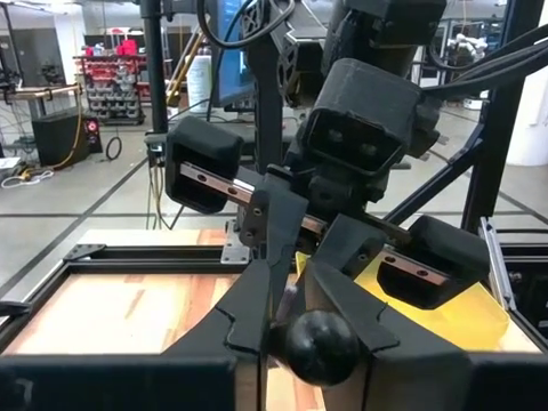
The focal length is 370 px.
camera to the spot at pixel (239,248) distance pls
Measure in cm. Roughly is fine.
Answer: ~71 centimeters
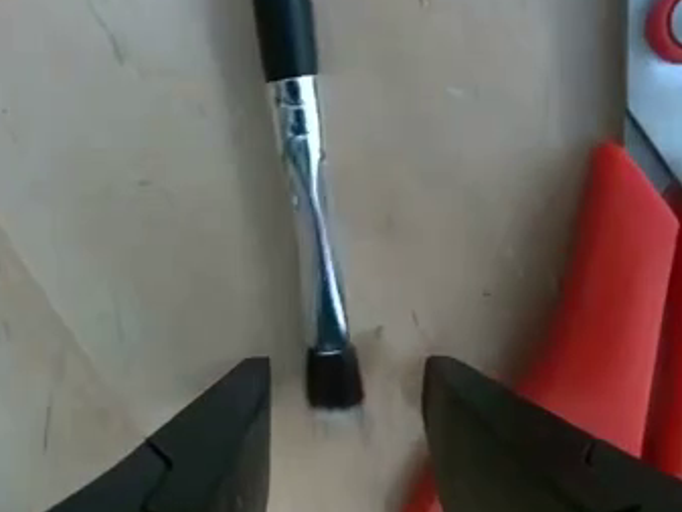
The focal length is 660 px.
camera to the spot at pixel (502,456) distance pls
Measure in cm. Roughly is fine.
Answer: ~8 centimeters
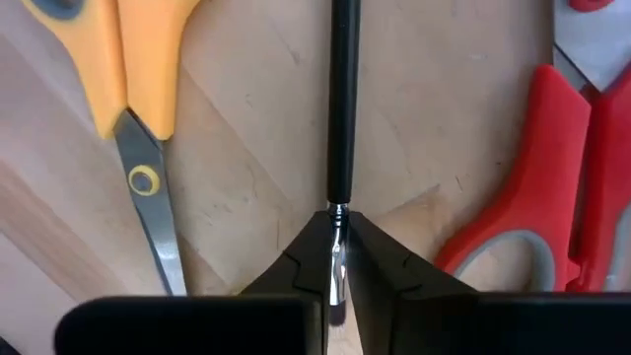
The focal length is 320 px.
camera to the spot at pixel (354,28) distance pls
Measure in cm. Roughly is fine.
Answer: ~7 centimeters
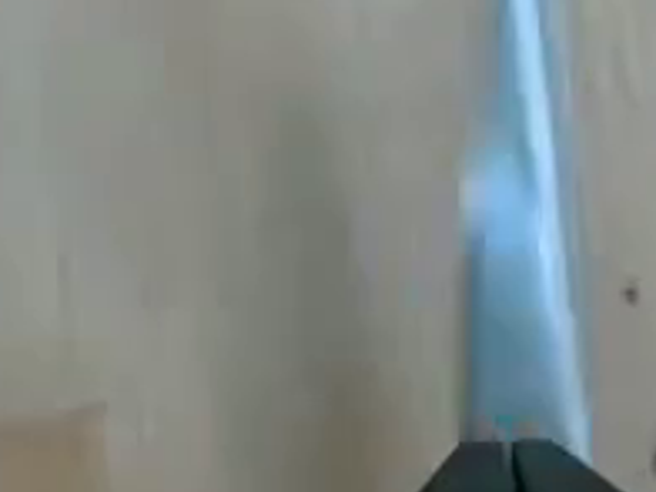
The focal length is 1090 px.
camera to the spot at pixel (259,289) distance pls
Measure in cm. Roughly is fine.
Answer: ~15 centimeters
